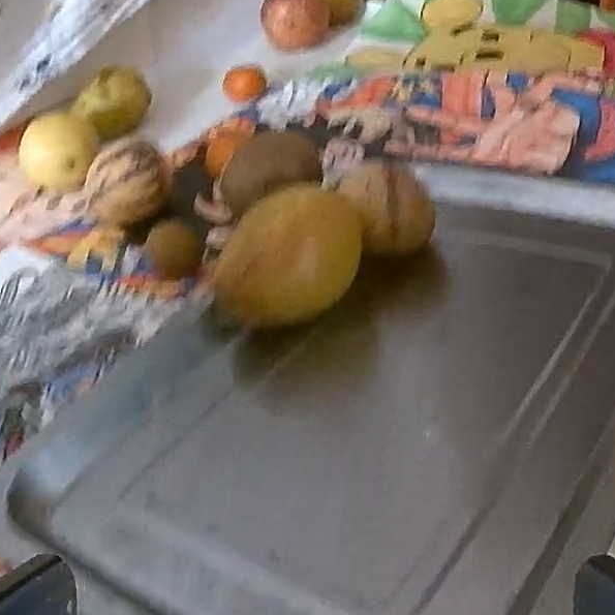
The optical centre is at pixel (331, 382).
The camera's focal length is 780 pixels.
Question: Tell me the coordinates of the kiwi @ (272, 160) in the camera's frame of reference, where the axes are x right, y up, z backward, in centimetres.
Answer: (-2.6, 10.6, -37.1)

